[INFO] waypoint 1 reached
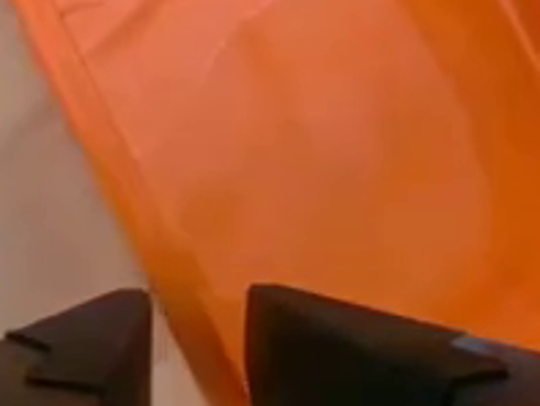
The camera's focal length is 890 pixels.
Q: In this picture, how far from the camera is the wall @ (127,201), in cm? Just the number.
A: 9.6
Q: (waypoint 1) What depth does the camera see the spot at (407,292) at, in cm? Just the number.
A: 18.0
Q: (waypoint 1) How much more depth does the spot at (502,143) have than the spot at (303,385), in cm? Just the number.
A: 10.6
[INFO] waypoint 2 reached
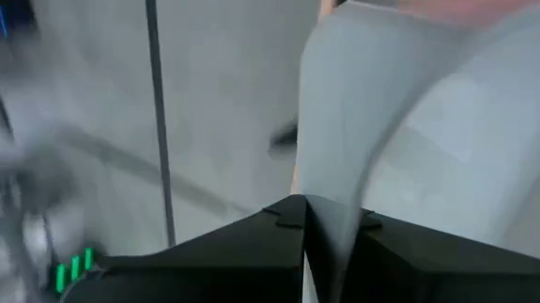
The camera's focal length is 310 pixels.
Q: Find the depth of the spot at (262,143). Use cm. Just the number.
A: 39.5
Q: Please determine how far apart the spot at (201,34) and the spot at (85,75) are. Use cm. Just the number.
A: 30.2
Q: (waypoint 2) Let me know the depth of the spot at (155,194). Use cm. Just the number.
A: 57.6
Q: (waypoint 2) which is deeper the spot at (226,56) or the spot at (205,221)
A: spot at (205,221)
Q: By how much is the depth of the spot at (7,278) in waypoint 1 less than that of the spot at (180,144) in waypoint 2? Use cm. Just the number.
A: 33.4
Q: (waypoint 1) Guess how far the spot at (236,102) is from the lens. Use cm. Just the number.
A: 16.7
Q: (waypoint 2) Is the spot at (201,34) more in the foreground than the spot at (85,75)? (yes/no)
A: Yes
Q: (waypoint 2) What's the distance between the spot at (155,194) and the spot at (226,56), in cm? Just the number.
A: 32.3
